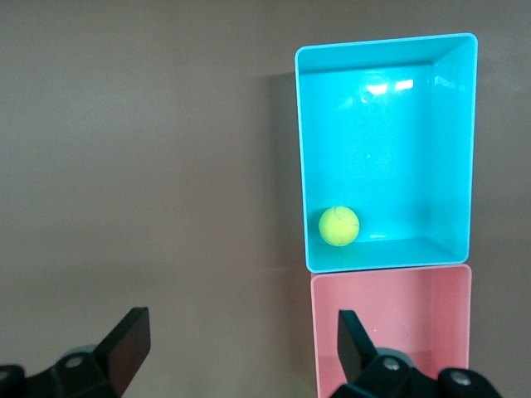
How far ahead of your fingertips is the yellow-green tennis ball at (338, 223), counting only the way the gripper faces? 0.35 m
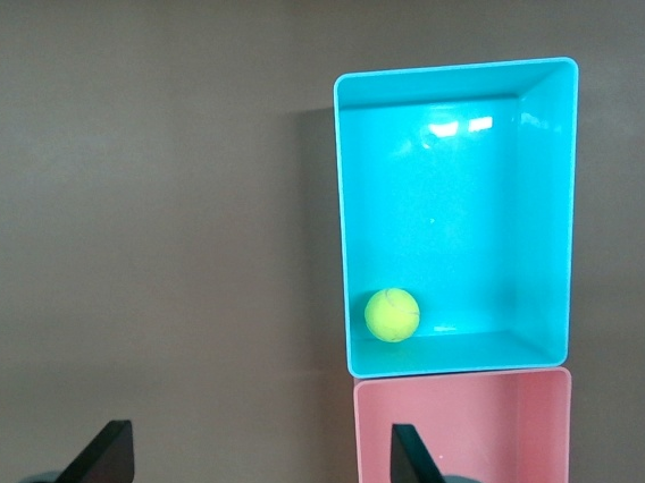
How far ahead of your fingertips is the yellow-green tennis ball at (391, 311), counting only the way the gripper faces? 0.35 m
